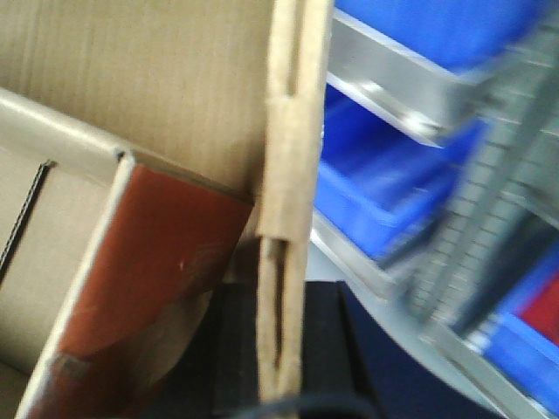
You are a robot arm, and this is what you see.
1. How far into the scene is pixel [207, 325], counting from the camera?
Estimated at 93 millimeters.
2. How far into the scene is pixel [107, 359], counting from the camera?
Estimated at 107 millimeters.
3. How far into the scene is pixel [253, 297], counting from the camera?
Estimated at 96 millimeters.
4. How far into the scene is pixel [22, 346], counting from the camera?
Estimated at 256 millimeters.
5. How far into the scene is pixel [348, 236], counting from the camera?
Estimated at 935 millimeters.
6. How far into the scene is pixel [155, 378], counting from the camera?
Estimated at 129 millimeters.
